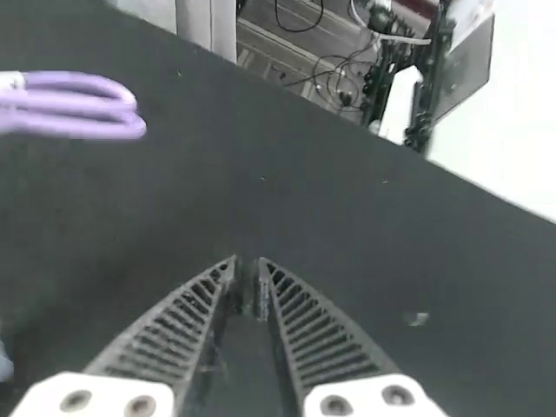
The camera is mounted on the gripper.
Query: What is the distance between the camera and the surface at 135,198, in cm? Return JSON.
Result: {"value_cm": 33.1}
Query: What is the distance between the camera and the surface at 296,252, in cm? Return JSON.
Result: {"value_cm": 35.2}
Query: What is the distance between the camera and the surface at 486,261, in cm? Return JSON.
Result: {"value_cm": 39.9}
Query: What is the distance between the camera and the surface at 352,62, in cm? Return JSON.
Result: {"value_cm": 128.1}
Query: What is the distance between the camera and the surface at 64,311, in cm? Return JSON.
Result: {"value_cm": 29.4}
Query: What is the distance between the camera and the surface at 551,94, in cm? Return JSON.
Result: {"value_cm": 68.2}
